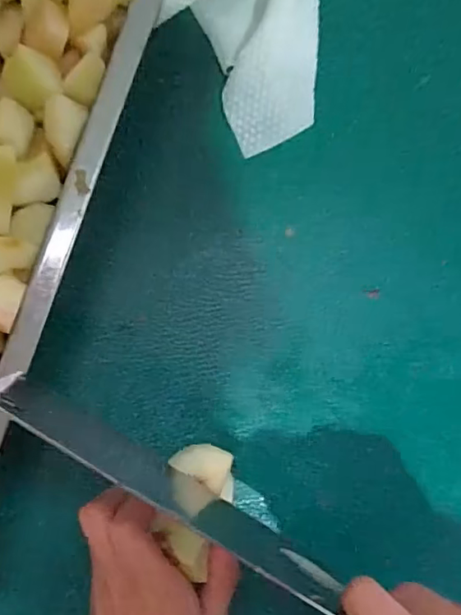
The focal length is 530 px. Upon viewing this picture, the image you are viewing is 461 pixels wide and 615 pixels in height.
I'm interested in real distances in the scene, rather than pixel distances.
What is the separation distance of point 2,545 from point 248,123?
283 millimetres

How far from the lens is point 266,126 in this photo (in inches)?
12.28

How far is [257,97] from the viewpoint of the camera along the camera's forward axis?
0.307 meters

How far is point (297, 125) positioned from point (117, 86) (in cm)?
10.4

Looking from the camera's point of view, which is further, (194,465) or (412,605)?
(194,465)

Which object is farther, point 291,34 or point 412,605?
point 291,34

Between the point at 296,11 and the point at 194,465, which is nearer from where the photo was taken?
the point at 194,465

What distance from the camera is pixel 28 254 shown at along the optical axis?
9.84 inches

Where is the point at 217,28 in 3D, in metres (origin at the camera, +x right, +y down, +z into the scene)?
(-0.009, -0.151, 0.321)

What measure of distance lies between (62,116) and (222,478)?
190mm

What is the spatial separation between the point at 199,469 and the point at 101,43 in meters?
0.210

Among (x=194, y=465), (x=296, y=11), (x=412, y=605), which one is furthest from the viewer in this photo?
(x=296, y=11)

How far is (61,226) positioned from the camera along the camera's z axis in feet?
0.826

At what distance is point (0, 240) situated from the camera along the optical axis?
245 mm

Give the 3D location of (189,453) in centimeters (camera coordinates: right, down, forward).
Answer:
(-2.2, 7.7, 26.8)

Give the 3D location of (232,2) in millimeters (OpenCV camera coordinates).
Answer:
(-1, -165, 323)

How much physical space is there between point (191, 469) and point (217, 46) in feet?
0.762

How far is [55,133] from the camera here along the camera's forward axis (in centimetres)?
25.7

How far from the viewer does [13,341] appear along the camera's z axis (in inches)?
9.50

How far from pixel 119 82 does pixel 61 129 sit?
0.035 metres

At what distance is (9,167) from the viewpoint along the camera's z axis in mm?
248

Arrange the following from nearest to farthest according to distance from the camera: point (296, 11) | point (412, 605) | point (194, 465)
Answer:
point (412, 605)
point (194, 465)
point (296, 11)

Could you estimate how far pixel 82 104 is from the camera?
26.2 centimetres
